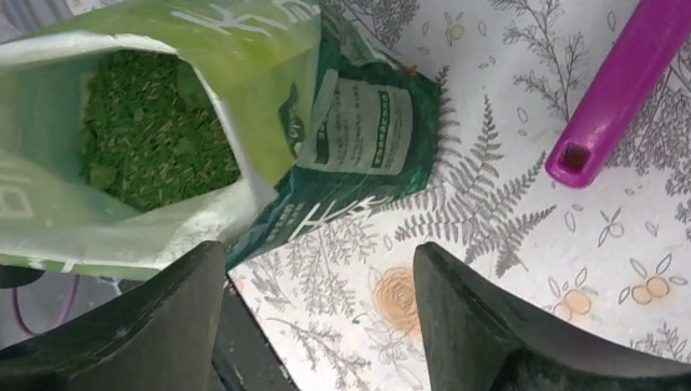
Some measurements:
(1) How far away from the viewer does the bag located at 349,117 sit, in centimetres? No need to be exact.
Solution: ~24 centimetres
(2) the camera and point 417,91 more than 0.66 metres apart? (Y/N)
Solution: N
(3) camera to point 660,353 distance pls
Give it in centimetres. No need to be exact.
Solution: ~26 centimetres
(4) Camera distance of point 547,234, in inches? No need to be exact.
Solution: ~11 inches
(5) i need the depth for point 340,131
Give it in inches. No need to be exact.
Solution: ~9 inches
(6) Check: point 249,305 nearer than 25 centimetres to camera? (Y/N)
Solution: N
